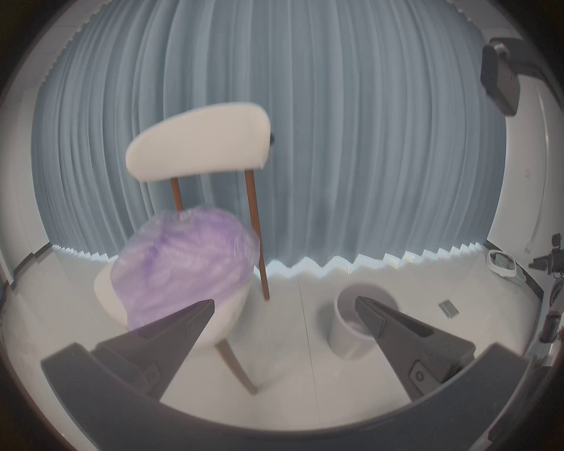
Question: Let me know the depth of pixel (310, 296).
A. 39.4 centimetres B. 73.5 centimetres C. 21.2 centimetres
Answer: B

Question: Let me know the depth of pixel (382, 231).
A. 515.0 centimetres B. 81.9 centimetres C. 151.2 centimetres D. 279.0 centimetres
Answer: B

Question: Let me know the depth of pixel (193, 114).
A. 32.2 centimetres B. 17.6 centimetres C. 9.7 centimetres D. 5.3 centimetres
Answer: A

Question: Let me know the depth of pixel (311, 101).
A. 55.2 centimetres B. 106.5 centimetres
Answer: A

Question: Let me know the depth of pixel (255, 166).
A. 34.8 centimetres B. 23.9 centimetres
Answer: A

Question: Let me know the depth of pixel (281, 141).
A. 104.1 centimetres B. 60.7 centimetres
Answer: B

